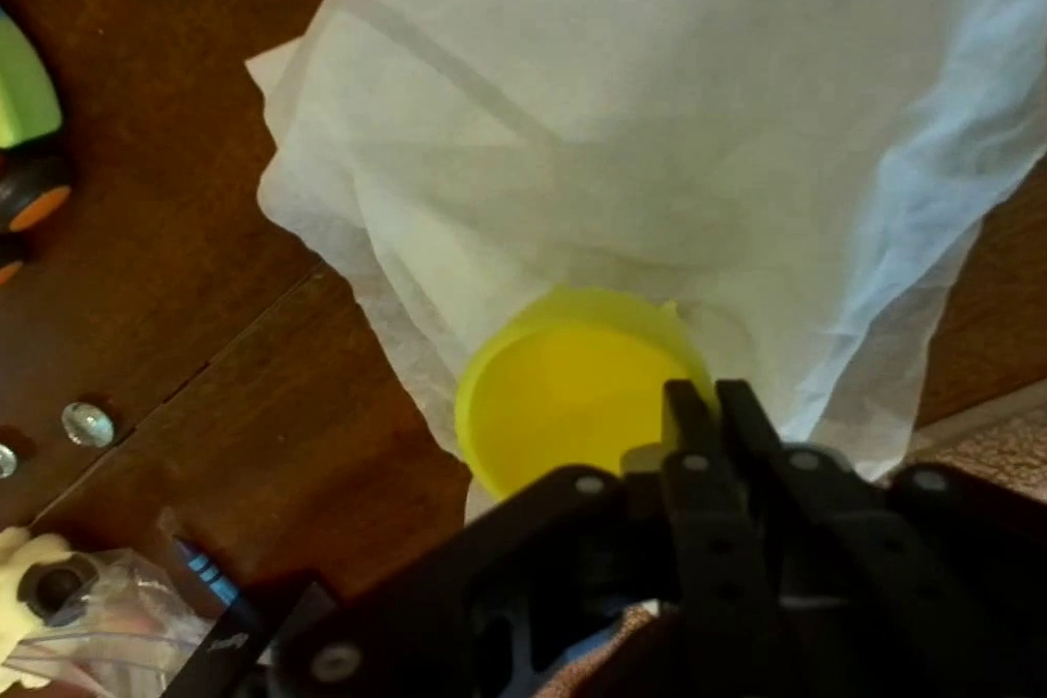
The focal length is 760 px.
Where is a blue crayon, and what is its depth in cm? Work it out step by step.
Location: (203, 566)
Edge pixels: (173, 536), (234, 600)
Apparent span = √((234 - 173)² + (600 - 536)²) = 88 px
Actual span ≈ 4.0 cm
Depth = focal length × actual span / apparent span = 760 × 4.0 / 88 = 34.5 cm
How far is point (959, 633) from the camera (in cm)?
8.0
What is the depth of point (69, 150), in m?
0.24
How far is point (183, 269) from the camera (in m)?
0.25
